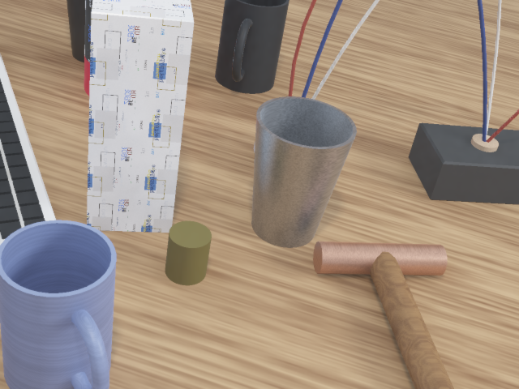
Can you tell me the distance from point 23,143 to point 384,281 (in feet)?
1.149

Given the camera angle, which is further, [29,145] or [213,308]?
[29,145]

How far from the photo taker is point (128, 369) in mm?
493

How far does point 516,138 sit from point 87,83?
46.1cm

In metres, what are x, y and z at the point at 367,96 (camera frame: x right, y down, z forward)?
(0.133, -0.121, 0.892)

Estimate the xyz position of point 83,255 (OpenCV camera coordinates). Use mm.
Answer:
(-114, 40, 471)

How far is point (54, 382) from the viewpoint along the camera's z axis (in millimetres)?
446

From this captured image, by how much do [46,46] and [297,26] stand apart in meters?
0.360

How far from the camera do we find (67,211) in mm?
620

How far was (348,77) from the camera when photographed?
0.927 metres

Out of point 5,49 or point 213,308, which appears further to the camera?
point 5,49

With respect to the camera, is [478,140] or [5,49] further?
[5,49]

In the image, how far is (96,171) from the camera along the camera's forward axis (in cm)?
57.1

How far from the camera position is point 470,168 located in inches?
27.70

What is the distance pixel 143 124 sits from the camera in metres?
0.551

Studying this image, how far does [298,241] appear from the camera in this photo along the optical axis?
2.046ft

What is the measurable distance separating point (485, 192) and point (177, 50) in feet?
1.199

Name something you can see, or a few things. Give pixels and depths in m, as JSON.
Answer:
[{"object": "cylinder", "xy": [187, 253], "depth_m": 0.550}, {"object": "mug", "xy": [250, 44], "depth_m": 0.812}]
